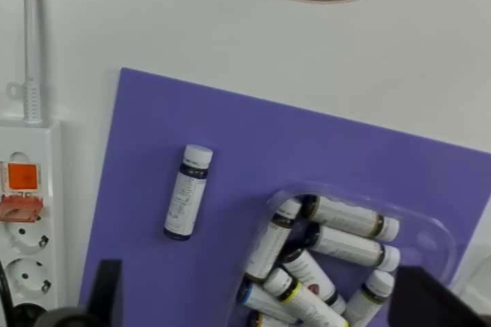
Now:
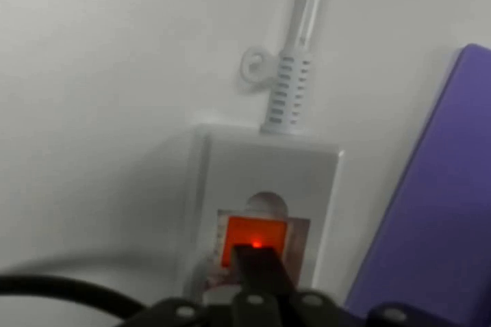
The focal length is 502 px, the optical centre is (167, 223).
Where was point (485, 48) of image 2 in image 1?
[132, 69]
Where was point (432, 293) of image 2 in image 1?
[138, 197]
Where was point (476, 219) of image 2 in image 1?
[150, 156]
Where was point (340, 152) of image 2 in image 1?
[46, 131]
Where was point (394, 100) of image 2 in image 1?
[91, 98]
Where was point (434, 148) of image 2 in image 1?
[118, 121]
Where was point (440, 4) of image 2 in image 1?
[102, 49]
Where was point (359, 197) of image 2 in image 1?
[86, 149]
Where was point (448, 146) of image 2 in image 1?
[125, 119]
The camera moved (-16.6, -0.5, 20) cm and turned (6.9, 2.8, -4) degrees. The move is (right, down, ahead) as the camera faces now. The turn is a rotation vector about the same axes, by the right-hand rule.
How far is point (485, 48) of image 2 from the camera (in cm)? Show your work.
Match in image 1: (132, 69)
Lens distortion: small
With the camera's turn undone = (132, 69) rotated by (-6.9, -2.8, 4) degrees = (117, 130)
Shift in x = 117 - 485 = -368 px
Pixels from centre = 117 - 167 = -50 px
Depth = (focal length · move right - pixels from centre · move ahead) / shift = (502 · (-16.6) - (-50) · 20) / (-368) = (-8333.2 - (-1000)) / (-368) = -7333.2 / (-368) = 19.9 cm
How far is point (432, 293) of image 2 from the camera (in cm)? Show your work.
Match in image 1: (138, 197)
Lens distortion: small
With the camera's turn undone = (138, 197) rotated by (-6.9, -2.8, 4) degrees = (113, 255)
Shift in x = 113 - 432 = -319 px
Pixels from centre = 113 - 167 = -54 px
Depth = (focal length · move right - pixels from centre · move ahead) / shift = (502 · (-16.6) - (-54) · 20) / (-319) = (-8333.2 - (-1080)) / (-319) = -7253.2 / (-319) = 22.7 cm
